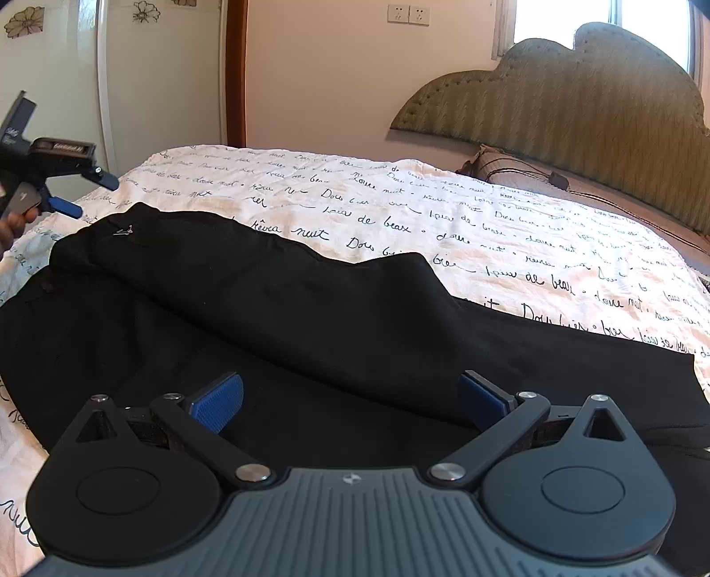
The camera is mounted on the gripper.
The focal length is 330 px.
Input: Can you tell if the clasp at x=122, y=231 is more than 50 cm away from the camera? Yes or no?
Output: no
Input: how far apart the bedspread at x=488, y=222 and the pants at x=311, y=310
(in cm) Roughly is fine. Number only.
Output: 34
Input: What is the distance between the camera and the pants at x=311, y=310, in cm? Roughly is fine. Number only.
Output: 26
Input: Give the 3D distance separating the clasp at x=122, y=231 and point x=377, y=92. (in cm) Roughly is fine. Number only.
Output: 127
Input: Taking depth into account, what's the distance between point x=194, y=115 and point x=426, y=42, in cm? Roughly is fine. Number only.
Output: 103
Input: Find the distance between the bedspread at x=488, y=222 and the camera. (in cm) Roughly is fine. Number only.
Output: 47
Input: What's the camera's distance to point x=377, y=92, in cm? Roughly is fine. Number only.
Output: 124
